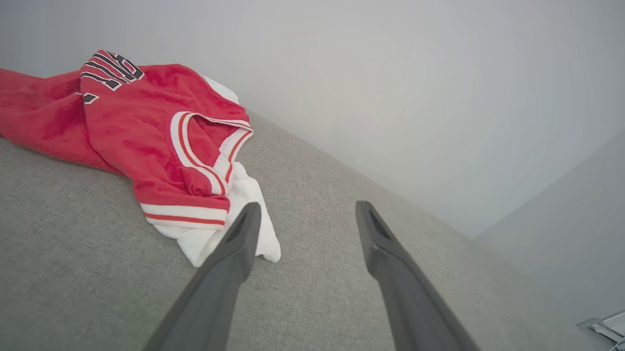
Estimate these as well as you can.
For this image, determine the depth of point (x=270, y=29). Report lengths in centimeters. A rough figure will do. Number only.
47

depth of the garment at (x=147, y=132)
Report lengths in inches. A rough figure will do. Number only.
9

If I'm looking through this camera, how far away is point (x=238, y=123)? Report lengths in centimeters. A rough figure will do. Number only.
34

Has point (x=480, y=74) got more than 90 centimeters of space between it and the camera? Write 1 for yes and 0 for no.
0

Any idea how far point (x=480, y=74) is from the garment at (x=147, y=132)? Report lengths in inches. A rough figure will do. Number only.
23

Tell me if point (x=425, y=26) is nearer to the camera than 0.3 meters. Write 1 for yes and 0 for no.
0

